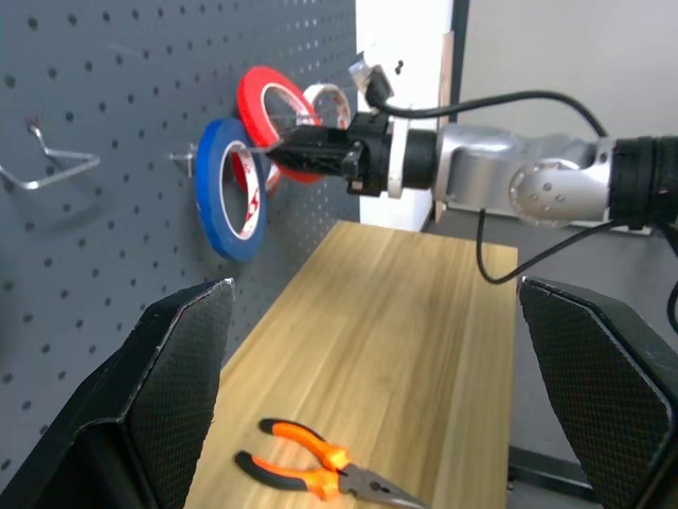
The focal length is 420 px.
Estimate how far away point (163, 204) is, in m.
0.315
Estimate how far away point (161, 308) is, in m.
0.078
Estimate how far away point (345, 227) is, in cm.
67.4
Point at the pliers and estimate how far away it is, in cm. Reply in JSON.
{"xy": [340, 476], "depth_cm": 32.8}
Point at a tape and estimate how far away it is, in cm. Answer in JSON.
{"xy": [225, 137], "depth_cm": 33.3}
